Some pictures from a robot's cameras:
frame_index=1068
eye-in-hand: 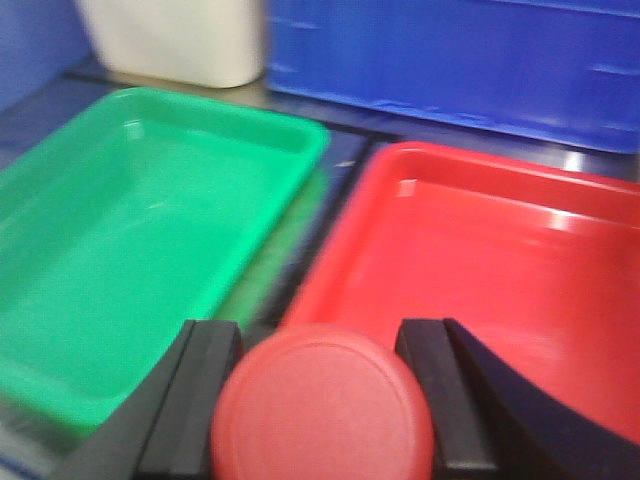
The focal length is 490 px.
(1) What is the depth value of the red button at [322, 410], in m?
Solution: 0.080 m
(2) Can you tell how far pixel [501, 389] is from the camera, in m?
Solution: 0.083 m
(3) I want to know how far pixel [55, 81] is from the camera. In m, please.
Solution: 0.641 m
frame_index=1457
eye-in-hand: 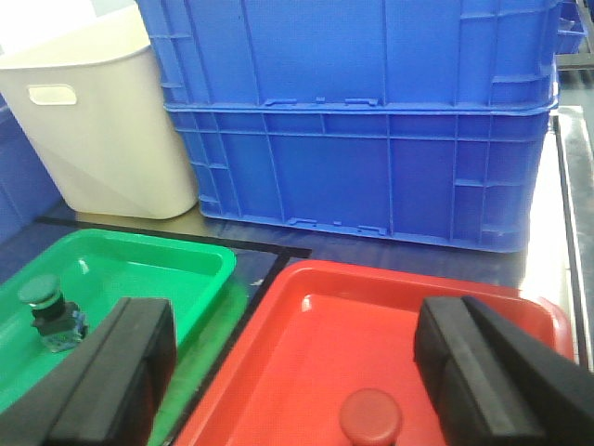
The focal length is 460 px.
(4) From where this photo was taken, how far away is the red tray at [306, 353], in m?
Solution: 0.423 m
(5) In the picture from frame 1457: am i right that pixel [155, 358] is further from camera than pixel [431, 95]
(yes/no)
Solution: No
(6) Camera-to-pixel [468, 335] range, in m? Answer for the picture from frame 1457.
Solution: 0.096 m
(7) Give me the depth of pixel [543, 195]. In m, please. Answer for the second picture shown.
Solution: 0.560 m
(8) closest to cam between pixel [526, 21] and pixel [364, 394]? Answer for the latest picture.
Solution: Pixel [364, 394]
